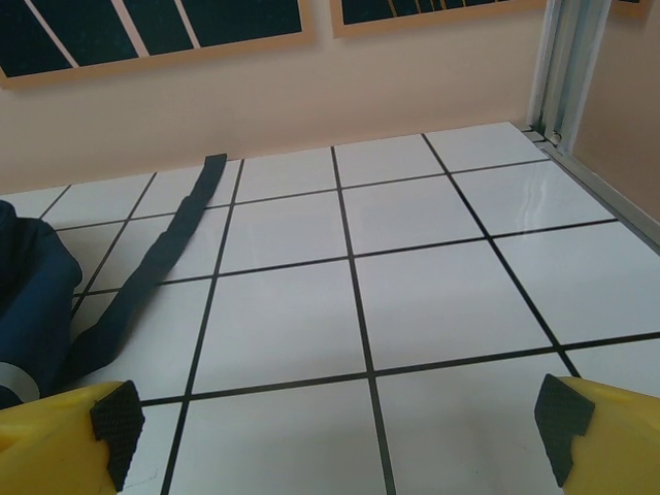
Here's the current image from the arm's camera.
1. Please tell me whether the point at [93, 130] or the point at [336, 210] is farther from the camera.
The point at [93, 130]
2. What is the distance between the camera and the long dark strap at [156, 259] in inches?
Roughly 12 inches
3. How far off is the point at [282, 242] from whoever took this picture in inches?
Roughly 13 inches
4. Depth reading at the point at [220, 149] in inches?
Roughly 18 inches
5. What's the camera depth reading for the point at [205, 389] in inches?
Roughly 9 inches
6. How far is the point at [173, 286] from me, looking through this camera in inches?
Roughly 12 inches
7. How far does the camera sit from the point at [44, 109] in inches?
Roughly 17 inches
